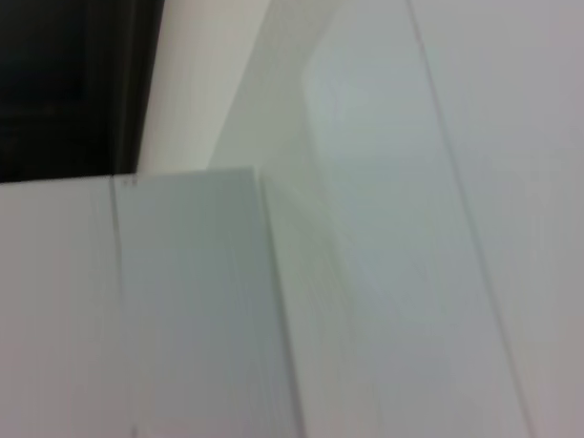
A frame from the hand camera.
**Compute the depth of pixel 121,201 in camera coordinates. A rough figure will do.**
1.6 m

**Distance from camera: which is greater, pixel 341,154 or pixel 163,240?**
pixel 163,240

**How far is pixel 304,258 beyond pixel 476,297 as seen from the camera? A rough figure will do.**
0.5 m

**Estimate the distance from the camera to pixel 292,266. A rough figure will do.**
1.4 m

**How far is it from pixel 304,258 over to pixel 341,154? A rough figure will do.**
0.3 m

